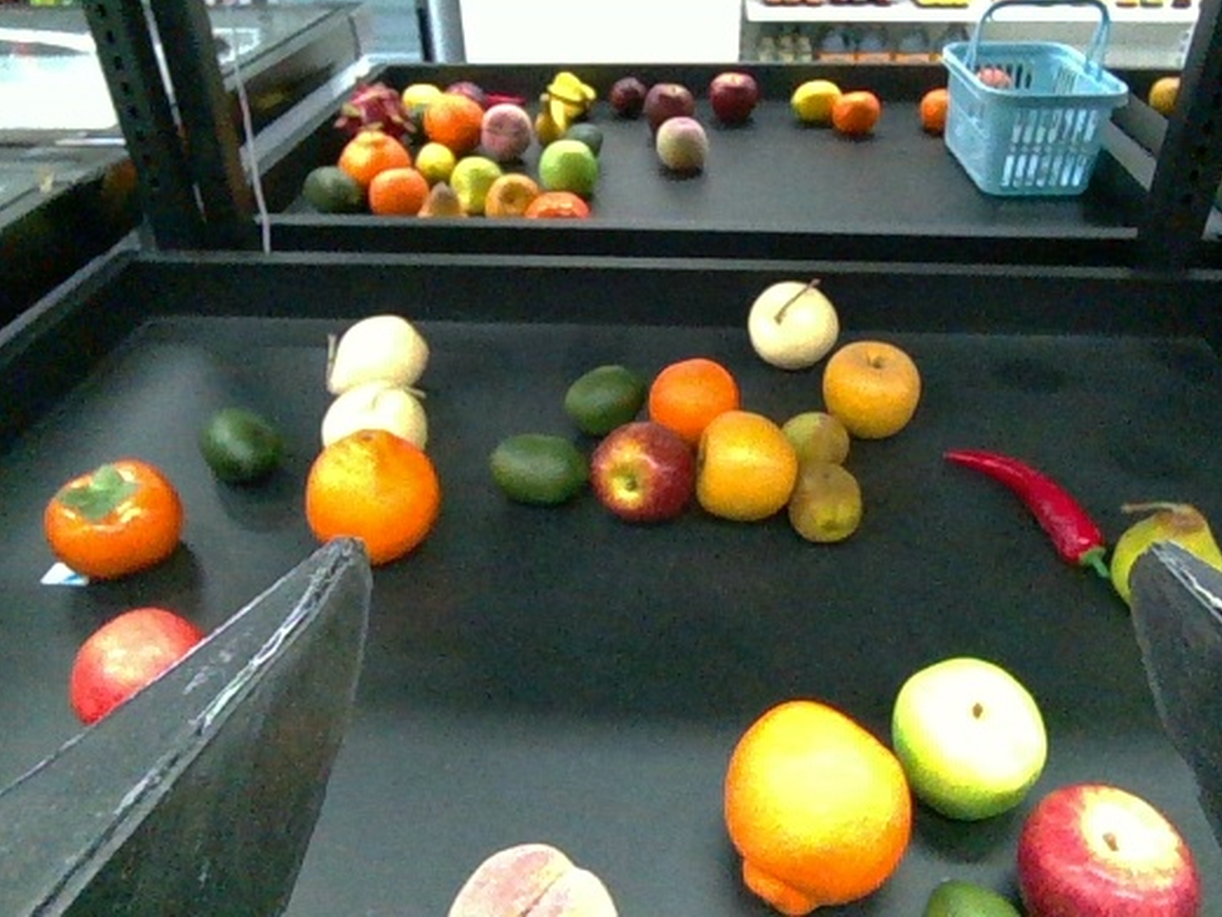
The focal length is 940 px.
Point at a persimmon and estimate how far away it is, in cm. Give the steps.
Pixel: (116, 517)
Endpoints: (96, 469), (131, 574)
Size in pixels = sqrt((131 - 96)^2 + (574 - 469)^2) = 111 px
True size ≈ 8.1 cm
Distance from the camera = focal length * true size / size in pixels = 940 * 8.1 / 111 = 68.6 cm
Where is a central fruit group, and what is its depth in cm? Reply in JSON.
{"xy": [725, 437], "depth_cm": 72.9}
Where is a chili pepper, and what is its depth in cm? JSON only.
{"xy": [1040, 503], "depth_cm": 73.4}
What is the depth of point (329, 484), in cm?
67.1
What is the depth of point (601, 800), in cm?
53.8
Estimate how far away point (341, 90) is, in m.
1.669
